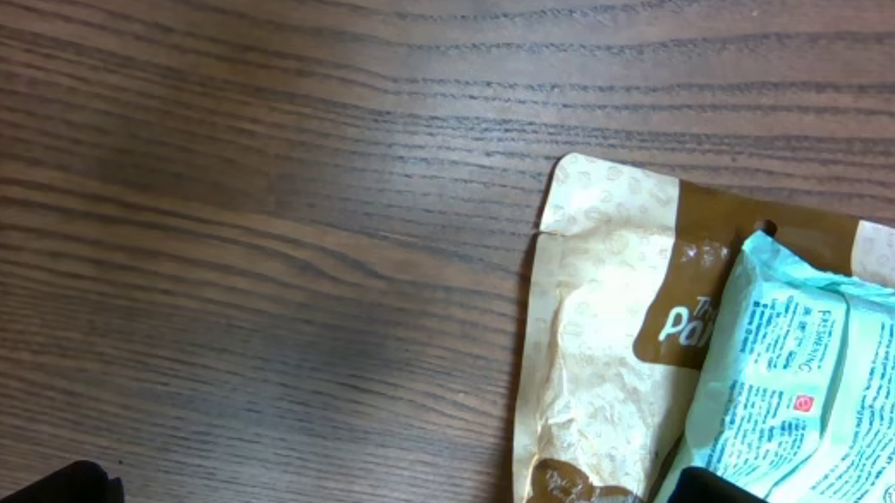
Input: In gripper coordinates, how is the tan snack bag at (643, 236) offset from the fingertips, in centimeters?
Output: Roughly 9.0 centimetres to the right, 0.8 centimetres up and 10.7 centimetres forward.
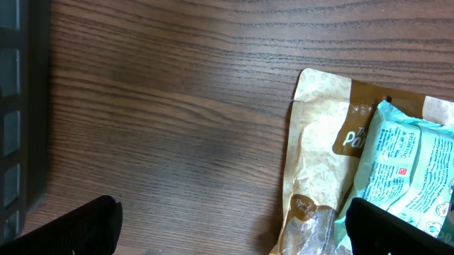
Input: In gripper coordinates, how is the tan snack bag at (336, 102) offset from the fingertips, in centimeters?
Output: Roughly 8.9 centimetres to the right, 0.8 centimetres up and 10.7 centimetres forward.
